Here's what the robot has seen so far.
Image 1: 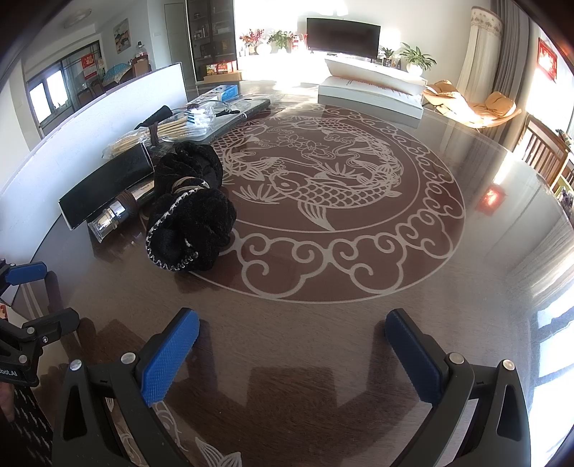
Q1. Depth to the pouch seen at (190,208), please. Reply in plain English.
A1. 10.9 centimetres, roughly.

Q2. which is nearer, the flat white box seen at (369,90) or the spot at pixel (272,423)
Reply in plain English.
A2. Closer: the spot at pixel (272,423)

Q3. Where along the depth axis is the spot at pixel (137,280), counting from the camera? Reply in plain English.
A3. It's about 12.2 centimetres away.

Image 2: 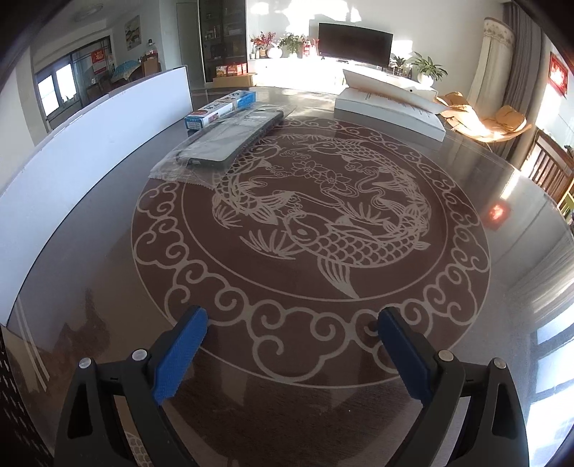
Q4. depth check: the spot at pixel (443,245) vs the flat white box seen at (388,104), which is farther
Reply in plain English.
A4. The flat white box seen at (388,104).

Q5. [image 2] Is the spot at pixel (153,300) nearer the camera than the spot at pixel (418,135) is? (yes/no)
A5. Yes

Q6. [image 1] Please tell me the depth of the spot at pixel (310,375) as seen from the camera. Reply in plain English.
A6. Its depth is about 9.3 centimetres.

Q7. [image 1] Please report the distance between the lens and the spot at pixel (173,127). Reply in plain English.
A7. Its depth is about 18.6 centimetres.

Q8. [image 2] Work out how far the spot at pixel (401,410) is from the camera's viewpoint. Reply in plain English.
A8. Estimated at 8.0 centimetres.

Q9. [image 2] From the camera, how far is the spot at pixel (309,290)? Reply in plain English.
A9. Around 12.5 centimetres.

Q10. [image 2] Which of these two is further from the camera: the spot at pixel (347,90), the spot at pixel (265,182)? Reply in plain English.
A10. The spot at pixel (347,90) is further away.

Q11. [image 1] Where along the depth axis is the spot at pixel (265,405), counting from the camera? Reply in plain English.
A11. Depth: 8.4 centimetres.

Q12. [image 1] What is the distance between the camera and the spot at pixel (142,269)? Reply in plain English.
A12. Somewhere near 12.7 centimetres.

